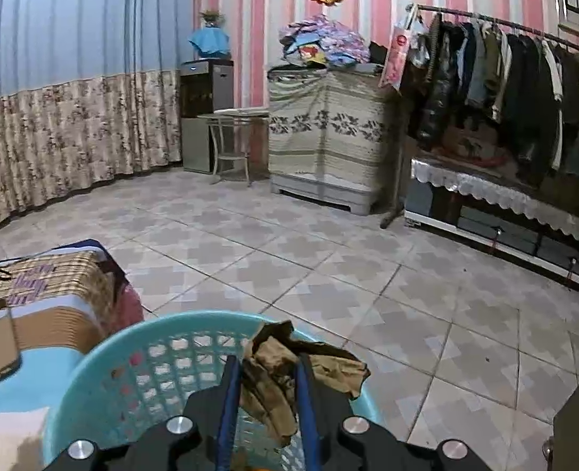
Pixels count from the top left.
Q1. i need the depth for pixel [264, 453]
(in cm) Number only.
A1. 35.2

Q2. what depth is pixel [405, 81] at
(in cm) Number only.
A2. 158.4

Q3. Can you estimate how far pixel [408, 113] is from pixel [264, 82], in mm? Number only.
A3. 1287

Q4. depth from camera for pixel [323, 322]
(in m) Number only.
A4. 1.075

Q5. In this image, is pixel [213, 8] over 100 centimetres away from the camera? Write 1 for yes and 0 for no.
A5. 1

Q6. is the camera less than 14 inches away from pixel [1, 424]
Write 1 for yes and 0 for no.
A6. 1

